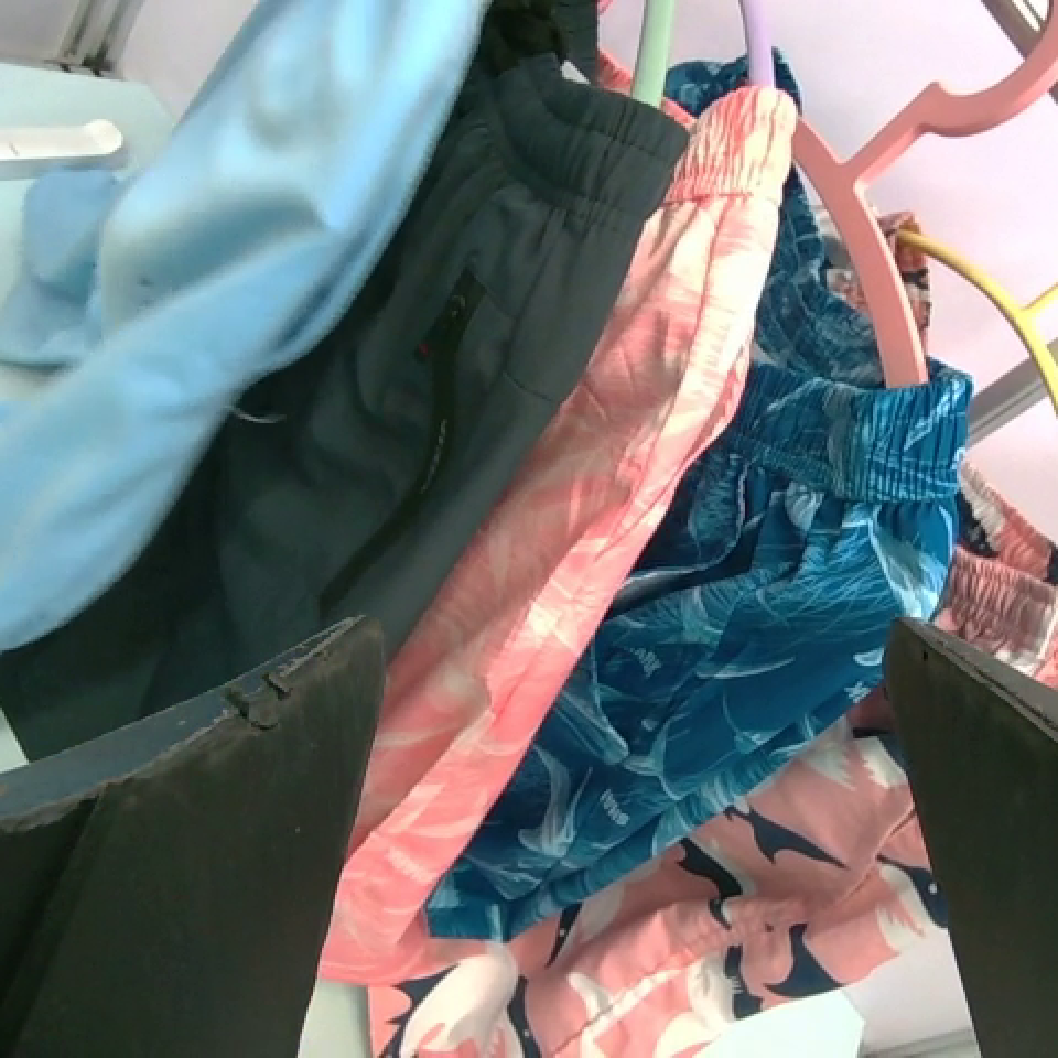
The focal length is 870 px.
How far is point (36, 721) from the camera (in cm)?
44.7
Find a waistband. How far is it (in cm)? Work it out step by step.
Pixel: (598, 153)
Opposite edges: (536, 192), (592, 88)
Apparent span = sqrt((592 - 536)^2 + (192 - 88)^2) = 118 px
Physical span: about 3.9 cm
Depth = focal length * physical span / apparent span = 870 * 3.9 / 118 = 28.8 cm
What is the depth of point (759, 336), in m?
0.400
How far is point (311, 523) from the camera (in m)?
0.381
